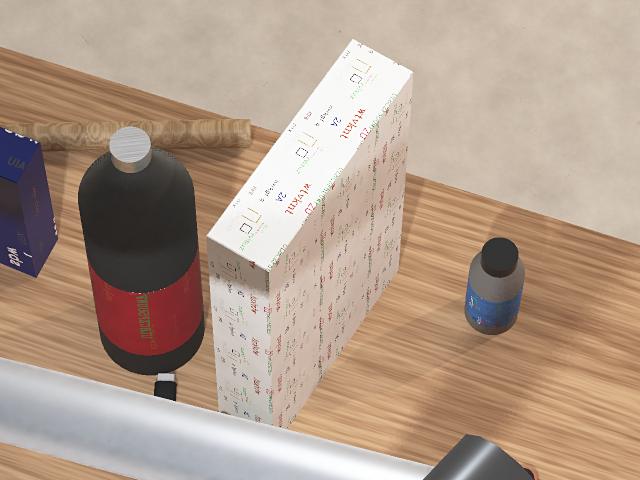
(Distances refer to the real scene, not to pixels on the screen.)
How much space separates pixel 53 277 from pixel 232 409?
0.682 feet

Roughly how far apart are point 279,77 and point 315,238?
1.160m

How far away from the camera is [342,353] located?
211.1cm

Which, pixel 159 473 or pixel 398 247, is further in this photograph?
pixel 398 247

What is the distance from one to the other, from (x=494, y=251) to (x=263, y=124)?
3.151 feet

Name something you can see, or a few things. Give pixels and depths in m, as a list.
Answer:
- bottle [494, 287]: 2.049 m

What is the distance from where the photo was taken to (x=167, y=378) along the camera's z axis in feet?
6.863

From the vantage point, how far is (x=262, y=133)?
2207 millimetres

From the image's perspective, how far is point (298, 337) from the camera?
1956 mm

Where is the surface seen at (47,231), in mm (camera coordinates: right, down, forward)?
(-227, -7, 2119)

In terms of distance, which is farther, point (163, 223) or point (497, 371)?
point (497, 371)

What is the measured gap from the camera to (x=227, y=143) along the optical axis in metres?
2.183

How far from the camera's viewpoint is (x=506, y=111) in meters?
2.975

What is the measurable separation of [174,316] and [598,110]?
3.536 feet

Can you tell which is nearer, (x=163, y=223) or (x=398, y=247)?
(x=163, y=223)

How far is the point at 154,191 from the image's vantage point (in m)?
1.872

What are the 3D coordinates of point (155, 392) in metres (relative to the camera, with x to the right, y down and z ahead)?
(-0.135, 0.125, 2.085)

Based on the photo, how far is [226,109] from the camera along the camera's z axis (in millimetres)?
2973
